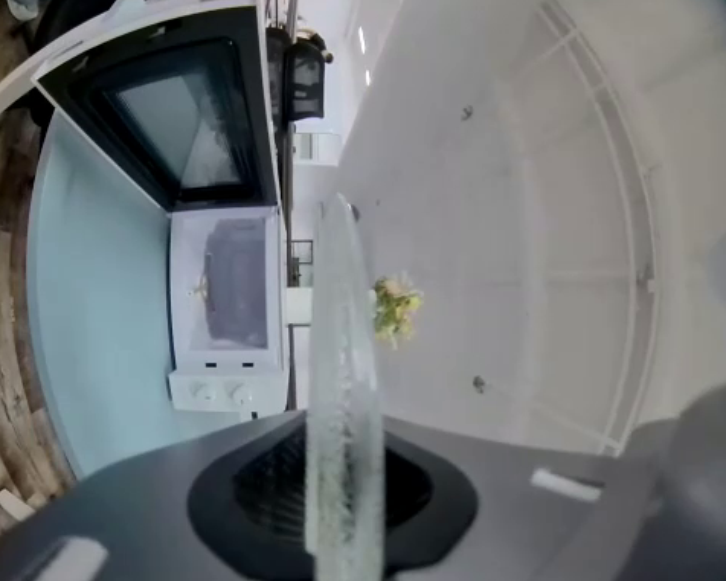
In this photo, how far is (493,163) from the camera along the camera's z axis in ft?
8.608

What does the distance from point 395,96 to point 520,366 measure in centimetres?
396.9

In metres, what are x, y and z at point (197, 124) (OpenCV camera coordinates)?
(-0.185, -0.203, 0.194)

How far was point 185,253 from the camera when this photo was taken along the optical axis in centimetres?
36.9

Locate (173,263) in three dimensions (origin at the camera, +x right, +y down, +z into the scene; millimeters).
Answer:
(-372, -60, 359)

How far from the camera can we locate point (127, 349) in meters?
0.230

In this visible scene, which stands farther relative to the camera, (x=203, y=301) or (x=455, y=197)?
(x=455, y=197)

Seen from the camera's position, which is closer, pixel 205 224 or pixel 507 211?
pixel 205 224

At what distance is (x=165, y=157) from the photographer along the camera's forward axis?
0.226 m

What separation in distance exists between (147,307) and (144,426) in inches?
8.27

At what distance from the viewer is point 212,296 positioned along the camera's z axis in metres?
0.389

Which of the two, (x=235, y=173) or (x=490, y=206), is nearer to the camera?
(x=235, y=173)

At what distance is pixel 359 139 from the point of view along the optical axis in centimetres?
398.6

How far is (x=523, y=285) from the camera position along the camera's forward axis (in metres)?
2.430

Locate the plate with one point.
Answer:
(337, 403)

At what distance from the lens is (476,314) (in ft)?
9.904

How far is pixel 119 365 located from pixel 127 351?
2.8 centimetres

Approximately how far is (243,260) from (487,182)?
3.272 m
